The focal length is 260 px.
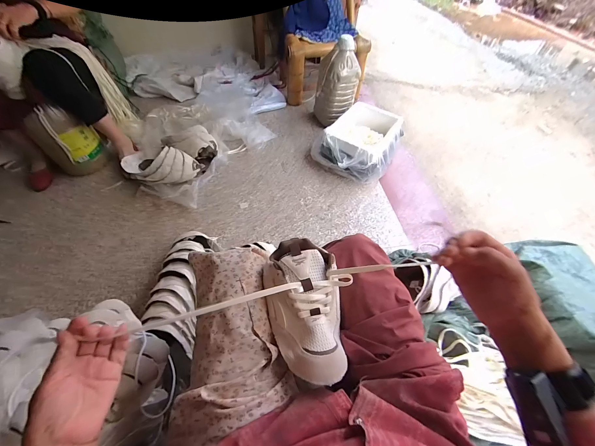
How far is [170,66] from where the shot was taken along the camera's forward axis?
5.679 feet

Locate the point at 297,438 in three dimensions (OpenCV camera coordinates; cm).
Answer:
(0.0, 23.0, 27.4)

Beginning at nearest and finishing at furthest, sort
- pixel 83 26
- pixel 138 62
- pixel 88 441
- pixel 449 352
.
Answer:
pixel 88 441
pixel 449 352
pixel 83 26
pixel 138 62

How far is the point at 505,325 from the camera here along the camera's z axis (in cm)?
30.2

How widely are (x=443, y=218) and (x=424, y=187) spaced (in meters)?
0.161

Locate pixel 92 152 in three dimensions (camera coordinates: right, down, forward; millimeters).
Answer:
(-850, -294, 1061)

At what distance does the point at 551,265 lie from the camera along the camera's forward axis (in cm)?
77.9

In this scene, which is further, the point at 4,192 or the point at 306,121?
the point at 306,121

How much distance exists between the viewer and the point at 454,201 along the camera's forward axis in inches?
47.60

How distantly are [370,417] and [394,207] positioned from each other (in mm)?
973

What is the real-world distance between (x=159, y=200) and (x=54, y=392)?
0.885 m

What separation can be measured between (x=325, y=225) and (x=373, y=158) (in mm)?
346

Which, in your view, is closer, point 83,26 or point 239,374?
point 239,374

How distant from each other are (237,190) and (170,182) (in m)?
0.269

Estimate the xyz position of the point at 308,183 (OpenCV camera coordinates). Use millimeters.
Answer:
(50, -179, 1156)

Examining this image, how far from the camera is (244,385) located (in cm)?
33.5

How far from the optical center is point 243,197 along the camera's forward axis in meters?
1.091

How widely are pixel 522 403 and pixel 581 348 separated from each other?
22.26 inches

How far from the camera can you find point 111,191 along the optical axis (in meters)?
1.048

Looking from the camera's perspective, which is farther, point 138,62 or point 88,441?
point 138,62

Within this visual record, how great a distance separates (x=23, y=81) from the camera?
0.839m

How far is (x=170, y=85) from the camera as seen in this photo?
60.73 inches

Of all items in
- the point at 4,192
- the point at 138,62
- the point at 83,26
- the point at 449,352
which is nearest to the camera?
the point at 449,352
